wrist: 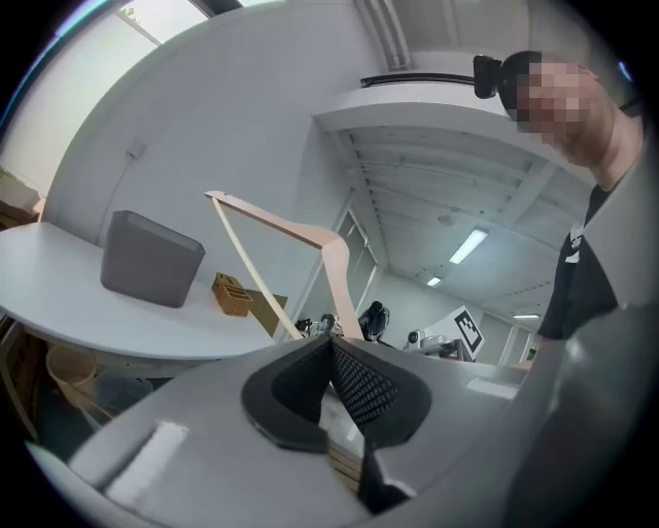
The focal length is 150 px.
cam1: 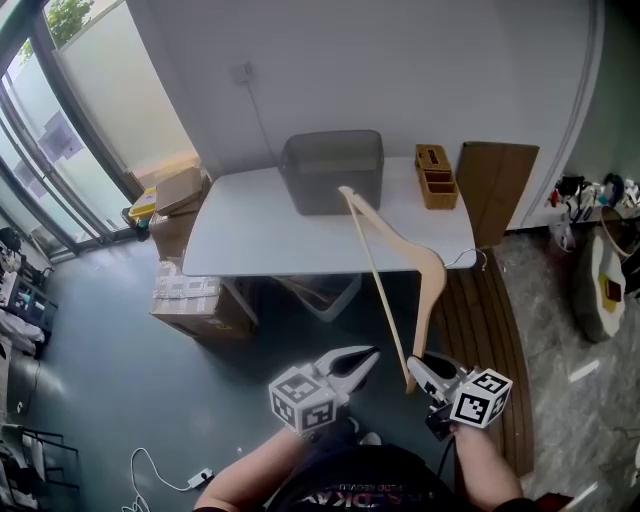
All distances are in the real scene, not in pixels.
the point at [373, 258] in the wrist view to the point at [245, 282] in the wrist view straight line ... 4.16 m
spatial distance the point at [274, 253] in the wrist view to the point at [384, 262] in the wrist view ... 4.38 m
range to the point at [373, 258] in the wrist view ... 4.82 m
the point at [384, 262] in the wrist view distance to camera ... 5.10 m
